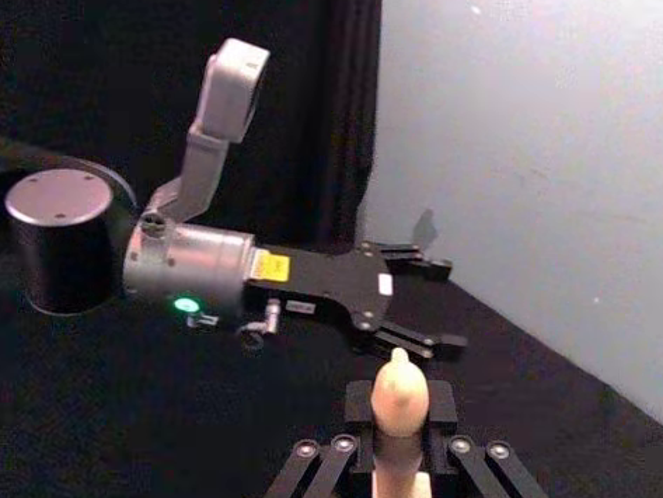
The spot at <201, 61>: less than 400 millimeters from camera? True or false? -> False.
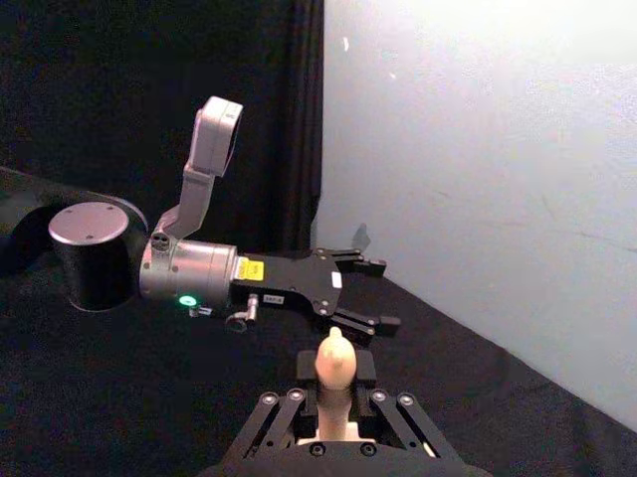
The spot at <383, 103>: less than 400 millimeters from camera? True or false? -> False.
